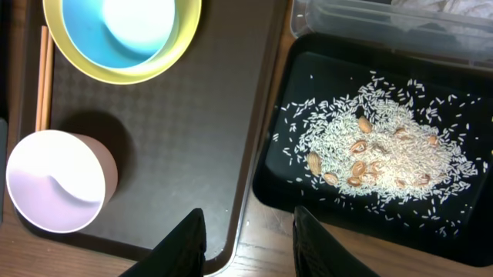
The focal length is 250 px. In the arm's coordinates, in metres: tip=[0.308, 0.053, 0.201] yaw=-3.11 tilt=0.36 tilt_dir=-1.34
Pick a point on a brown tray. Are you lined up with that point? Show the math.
Brown tray: at (192, 154)
Where the gripper would land: (257, 152)
Error right in the image ≈ -0.080 m
Error up in the image ≈ -0.003 m
Image right, in the arm's axes = (cos(yaw), sin(yaw)) = (cos(-3.11), sin(-3.11)) = (-1.000, -0.032)
Image up, in the arm's axes = (-sin(yaw), cos(yaw)) = (0.032, -1.000)
Move = error right * image right + error up * image up = -0.080 * (-1.000, -0.032) + (-0.003) * (0.032, -1.000) = (0.080, 0.006) m
Target = tip + move = (0.308, 0.053) + (0.080, 0.006) = (0.388, 0.059) m
Distance to move = sqrt(0.080^2 + 0.006^2) = 0.080 m
Lined up (within 0.02 m)? 0.080 >= 0.02, so no
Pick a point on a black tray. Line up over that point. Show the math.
Black tray: at (278, 181)
Where the gripper would land: (257, 152)
Error right in the image ≈ 0.026 m
Error up in the image ≈ -0.036 m
Image right, in the arm's axes = (cos(yaw), sin(yaw)) = (cos(-3.11), sin(-3.11)) = (-1.000, -0.032)
Image up, in the arm's axes = (-sin(yaw), cos(yaw)) = (0.032, -1.000)
Move = error right * image right + error up * image up = 0.026 * (-1.000, -0.032) + (-0.036) * (0.032, -1.000) = (-0.027, 0.035) m
Target = tip + move = (0.308, 0.053) + (-0.027, 0.035) = (0.281, 0.088) m
Distance to move = sqrt((-0.027)^2 + 0.035^2) = 0.044 m
Lined up before the move (within 0.02 m)? 0.044 >= 0.02, so no
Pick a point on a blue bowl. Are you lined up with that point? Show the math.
Blue bowl: at (132, 28)
Where the gripper would land: (257, 152)
Error right in the image ≈ -0.150 m
Error up in the image ≈ 0.149 m
Image right, in the arm's axes = (cos(yaw), sin(yaw)) = (cos(-3.11), sin(-3.11)) = (-1.000, -0.032)
Image up, in the arm's axes = (-sin(yaw), cos(yaw)) = (0.032, -1.000)
Move = error right * image right + error up * image up = -0.150 * (-1.000, -0.032) + 0.149 * (0.032, -1.000) = (0.155, -0.144) m
Target = tip + move = (0.308, 0.053) + (0.155, -0.144) = (0.463, -0.091) m
Distance to move = sqrt(0.155^2 + (-0.144)^2) = 0.212 m
Lined up (within 0.02 m)? 0.212 >= 0.02, so no
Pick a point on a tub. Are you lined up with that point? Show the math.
Tub: at (370, 22)
Where the gripper would land: (257, 152)
Error right in the image ≈ 0.120 m
Error up in the image ≈ 0.144 m
Image right, in the arm's axes = (cos(yaw), sin(yaw)) = (cos(-3.11), sin(-3.11)) = (-1.000, -0.032)
Image up, in the arm's axes = (-sin(yaw), cos(yaw)) = (0.032, -1.000)
Move = error right * image right + error up * image up = 0.120 * (-1.000, -0.032) + 0.144 * (0.032, -1.000) = (-0.115, -0.148) m
Target = tip + move = (0.308, 0.053) + (-0.115, -0.148) = (0.193, -0.095) m
Distance to move = sqrt((-0.115)^2 + (-0.148)^2) = 0.187 m
Lined up (within 0.02 m)? 0.187 >= 0.02, so no
